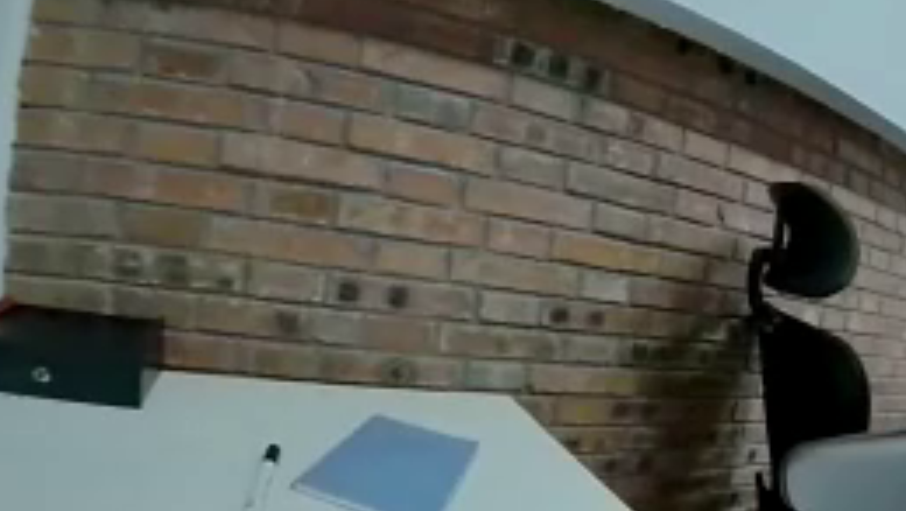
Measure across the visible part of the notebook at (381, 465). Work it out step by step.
Actual span ≈ 14.9 cm
Opposite edges: (333, 451), (457, 488)
Apparent span = √((457 - 333)² + (488 - 451)²) = 129 px
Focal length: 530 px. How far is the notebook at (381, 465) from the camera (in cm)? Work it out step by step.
Depth = focal length × actual span / apparent span = 530 × 14.9 / 129 = 61.2 cm
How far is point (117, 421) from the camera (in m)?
0.548
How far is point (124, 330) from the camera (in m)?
0.641
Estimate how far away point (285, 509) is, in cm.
46.6
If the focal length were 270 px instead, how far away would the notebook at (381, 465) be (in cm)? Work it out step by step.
Depth = focal length × actual span / apparent span = 270 × 14.9 / 129 = 31.2 cm
